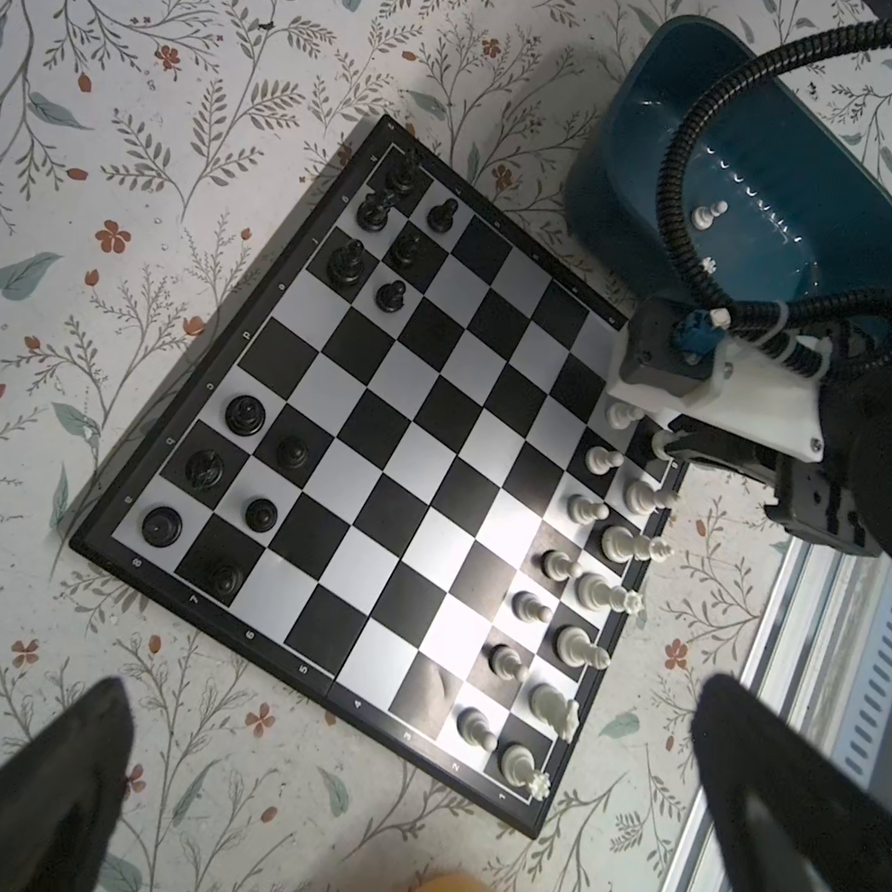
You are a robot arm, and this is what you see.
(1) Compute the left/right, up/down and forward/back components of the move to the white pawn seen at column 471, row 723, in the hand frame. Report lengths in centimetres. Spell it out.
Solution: three centimetres right, twenty centimetres down and thirteen centimetres forward
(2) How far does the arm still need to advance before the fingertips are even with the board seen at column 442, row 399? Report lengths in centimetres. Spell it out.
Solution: twenty-three centimetres
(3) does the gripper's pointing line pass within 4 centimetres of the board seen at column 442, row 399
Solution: nope
